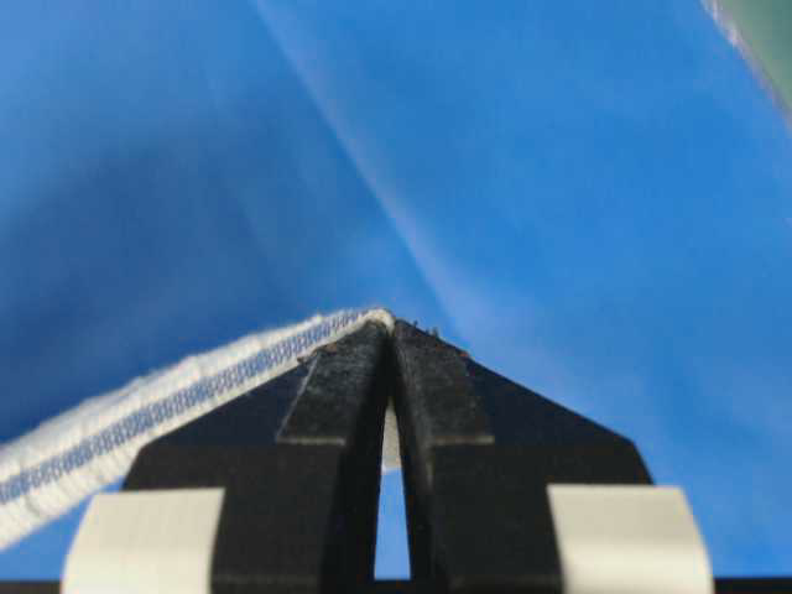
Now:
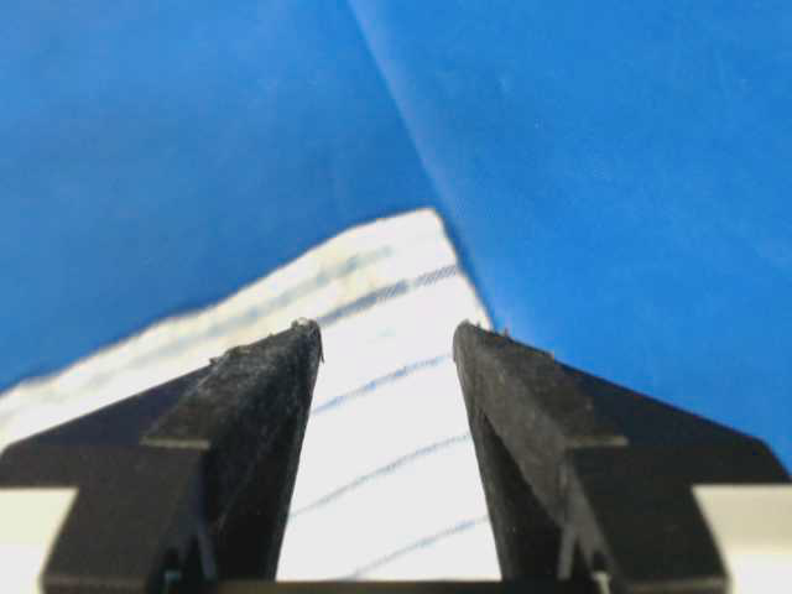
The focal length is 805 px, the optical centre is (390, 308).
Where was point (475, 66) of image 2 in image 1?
out of view
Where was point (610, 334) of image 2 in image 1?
[467, 189]
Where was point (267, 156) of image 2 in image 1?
[135, 70]
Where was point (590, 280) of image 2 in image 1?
[444, 143]
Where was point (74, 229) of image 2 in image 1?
out of view
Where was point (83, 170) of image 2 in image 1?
out of view
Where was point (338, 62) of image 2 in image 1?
out of view
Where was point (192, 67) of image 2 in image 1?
out of view
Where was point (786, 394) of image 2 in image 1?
[629, 220]
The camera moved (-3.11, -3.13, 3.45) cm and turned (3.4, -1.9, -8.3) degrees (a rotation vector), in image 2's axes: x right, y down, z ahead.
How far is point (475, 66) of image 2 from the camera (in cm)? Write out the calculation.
Match in image 1: out of view, so can't triangulate
Depth by eye: about 29.1 cm
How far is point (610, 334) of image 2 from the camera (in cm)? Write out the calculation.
Match in image 1: (467, 189)
Lens distortion: small
With the camera's turn undone = (467, 189) rotated by (-3.4, 1.9, 8.3) degrees = (506, 251)
Parallax in x = 506 - 610 = -104 px
Pixels from centre = 506 - 390 = 116 px
Depth = (focal length * move right - pixels from centre * move ahead) / parallax = (805 * (-3.11) - 116 * 3.45) / (-104) = (-2503.55 - 400.2) / (-104) = -2903.75 / (-104) = 27.9 cm
